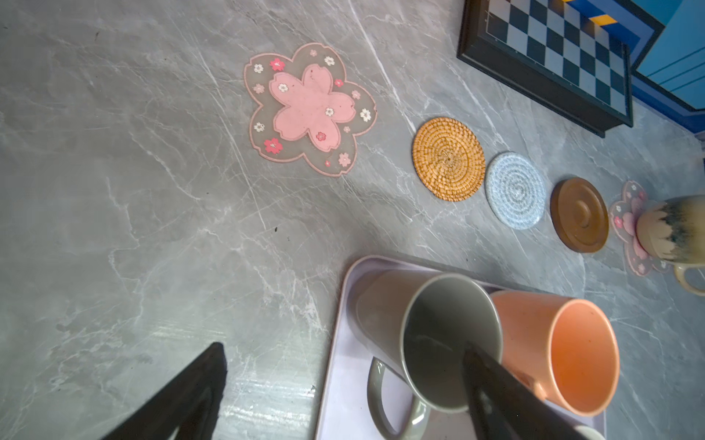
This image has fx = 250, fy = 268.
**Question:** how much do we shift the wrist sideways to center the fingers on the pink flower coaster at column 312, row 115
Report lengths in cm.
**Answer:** 3.2 cm left.

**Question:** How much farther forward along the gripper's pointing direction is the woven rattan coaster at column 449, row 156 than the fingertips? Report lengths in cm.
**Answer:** 26.1 cm.

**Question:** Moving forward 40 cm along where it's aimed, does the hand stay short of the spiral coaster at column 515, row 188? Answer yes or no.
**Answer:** No.

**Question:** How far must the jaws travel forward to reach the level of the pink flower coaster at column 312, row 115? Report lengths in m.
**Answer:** 0.241 m.

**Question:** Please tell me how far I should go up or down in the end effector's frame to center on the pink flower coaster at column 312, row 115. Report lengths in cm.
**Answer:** 5.7 cm up.

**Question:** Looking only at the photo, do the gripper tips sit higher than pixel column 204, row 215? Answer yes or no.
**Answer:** No.

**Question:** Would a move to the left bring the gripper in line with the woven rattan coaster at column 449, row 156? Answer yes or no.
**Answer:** No.

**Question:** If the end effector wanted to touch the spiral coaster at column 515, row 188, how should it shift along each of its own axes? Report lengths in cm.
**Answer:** 24.7 cm right; 3.6 cm down; 26.4 cm forward.

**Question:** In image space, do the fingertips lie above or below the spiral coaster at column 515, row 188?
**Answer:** Below.

